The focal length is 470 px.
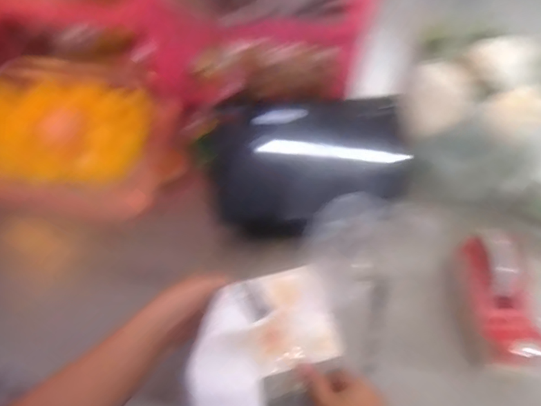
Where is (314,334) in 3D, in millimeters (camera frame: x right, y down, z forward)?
(49, 145, 521)

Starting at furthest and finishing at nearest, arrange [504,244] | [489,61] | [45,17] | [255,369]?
[45,17]
[489,61]
[504,244]
[255,369]

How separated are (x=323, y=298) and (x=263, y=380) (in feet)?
0.37

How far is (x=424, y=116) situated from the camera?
63.8cm

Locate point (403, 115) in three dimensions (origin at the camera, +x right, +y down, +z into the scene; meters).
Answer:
(0.179, -0.119, 0.640)

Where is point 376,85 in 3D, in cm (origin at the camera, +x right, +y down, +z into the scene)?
(15.8, -17.6, 70.8)

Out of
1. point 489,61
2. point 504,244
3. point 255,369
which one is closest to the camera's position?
point 255,369

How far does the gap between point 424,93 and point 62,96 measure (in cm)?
57.5

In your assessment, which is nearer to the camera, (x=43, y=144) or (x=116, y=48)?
(x=43, y=144)

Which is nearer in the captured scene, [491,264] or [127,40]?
[491,264]

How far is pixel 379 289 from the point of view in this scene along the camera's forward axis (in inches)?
25.40

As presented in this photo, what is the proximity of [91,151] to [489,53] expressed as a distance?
0.61 metres

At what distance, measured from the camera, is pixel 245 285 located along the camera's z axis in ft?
1.81

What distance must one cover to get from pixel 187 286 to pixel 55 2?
0.55m

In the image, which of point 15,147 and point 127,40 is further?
point 127,40

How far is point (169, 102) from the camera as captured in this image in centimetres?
75.4

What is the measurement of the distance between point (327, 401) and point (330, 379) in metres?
0.04

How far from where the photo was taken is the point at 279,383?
0.51 m

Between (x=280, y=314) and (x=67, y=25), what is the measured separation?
64.1cm

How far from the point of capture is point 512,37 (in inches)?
27.19

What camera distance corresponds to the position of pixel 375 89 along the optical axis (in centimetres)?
71.0

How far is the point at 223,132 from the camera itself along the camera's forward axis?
2.082 feet

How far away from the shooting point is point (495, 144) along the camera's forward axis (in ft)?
2.02
